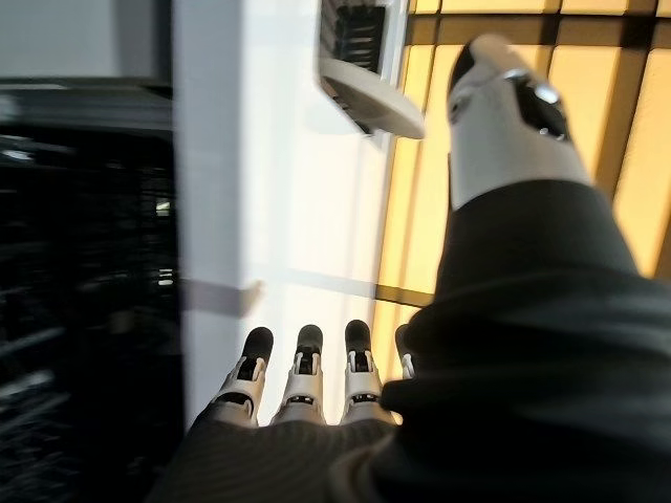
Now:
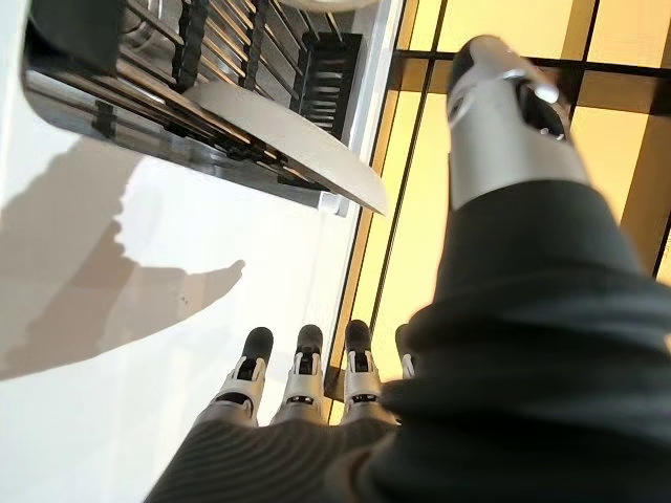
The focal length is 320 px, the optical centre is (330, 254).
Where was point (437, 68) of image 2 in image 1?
[443, 25]
